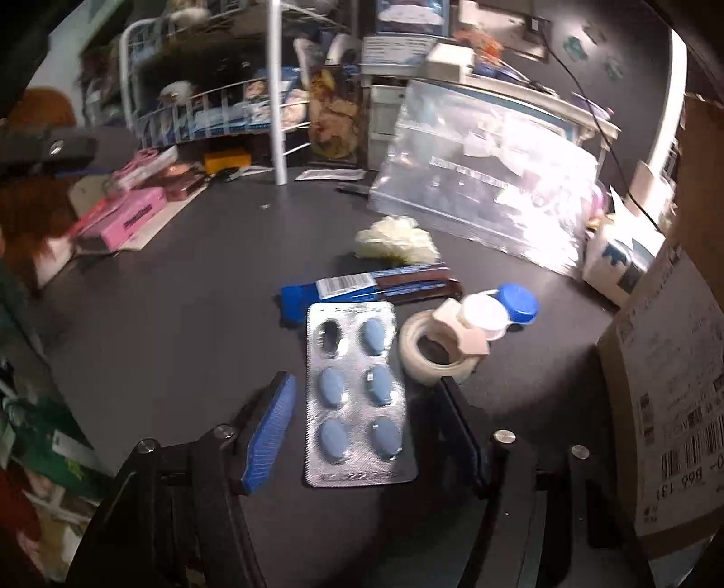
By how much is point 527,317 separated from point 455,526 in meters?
0.124

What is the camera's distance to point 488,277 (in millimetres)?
195

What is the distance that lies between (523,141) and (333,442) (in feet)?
1.028

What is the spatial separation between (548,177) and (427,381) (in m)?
0.251

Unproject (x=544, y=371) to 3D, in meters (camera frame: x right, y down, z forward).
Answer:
(0.108, 0.037, 0.136)

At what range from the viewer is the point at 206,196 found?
30.5cm

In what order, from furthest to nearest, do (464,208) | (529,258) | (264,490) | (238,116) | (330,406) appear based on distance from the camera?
(238,116) > (464,208) > (529,258) > (330,406) > (264,490)

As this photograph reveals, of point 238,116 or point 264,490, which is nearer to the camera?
point 264,490

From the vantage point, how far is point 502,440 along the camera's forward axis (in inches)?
2.81

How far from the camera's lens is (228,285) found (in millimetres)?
181

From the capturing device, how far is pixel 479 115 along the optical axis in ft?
0.737

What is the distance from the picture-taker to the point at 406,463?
10.4 centimetres

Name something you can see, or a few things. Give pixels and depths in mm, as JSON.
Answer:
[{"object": "white tape roll", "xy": [430, 353], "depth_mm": 144}, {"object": "dark matte desk", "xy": [181, 317], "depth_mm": 159}]

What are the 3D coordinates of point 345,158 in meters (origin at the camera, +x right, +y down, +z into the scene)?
(-0.023, -0.215, 0.357)

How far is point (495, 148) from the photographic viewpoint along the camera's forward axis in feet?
0.738

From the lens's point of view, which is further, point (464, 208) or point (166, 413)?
point (464, 208)

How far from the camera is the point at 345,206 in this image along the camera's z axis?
0.880 feet

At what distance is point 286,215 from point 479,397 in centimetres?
22.7
